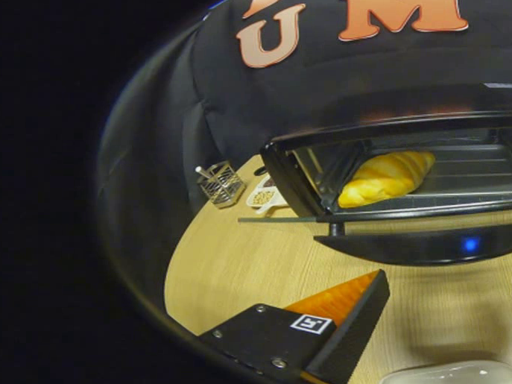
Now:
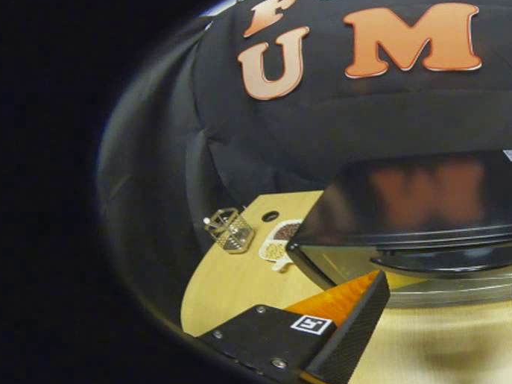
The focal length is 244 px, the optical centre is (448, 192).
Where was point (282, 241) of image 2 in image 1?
[270, 186]
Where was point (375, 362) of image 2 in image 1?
hidden
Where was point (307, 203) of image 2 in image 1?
hidden
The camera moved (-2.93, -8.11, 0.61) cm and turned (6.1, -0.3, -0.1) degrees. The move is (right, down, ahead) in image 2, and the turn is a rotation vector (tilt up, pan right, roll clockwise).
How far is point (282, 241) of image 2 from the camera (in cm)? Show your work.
Same point in image 1: (270, 186)
Lens distortion: too large to triangulate
Depth by eye: about 44.6 cm
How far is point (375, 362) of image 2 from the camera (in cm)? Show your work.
Same point in image 1: hidden, so can't triangulate
Depth by eye: about 22.7 cm
